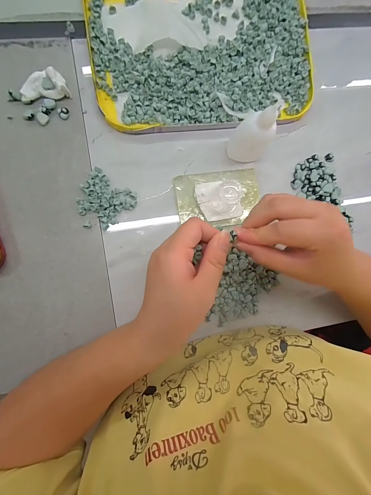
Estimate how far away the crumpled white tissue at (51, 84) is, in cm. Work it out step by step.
Opposite edges: (19, 91), (70, 91)
Actual size ≈ 5.7 cm
Size in pixels = 70 - 19 = 51 px
Focal length ≈ 230 px
Depth = focal length * actual size / size in pixels = 230 * 5.7 / 51 = 25.7 cm
